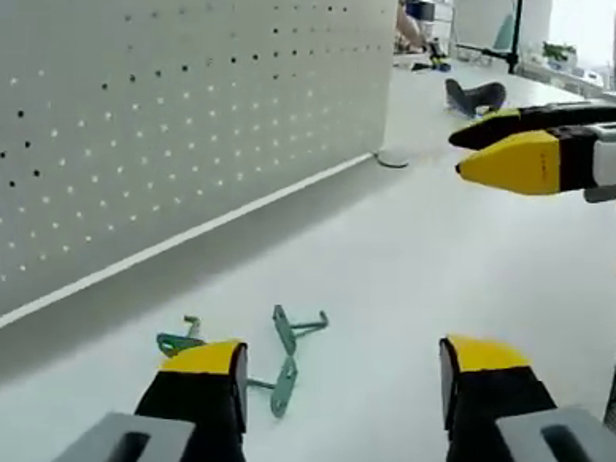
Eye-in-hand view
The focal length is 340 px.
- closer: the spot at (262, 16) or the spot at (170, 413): spot at (170, 413)
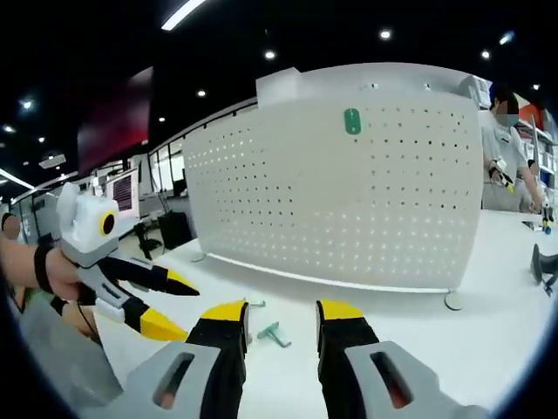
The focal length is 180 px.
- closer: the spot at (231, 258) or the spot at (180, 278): spot at (180, 278)
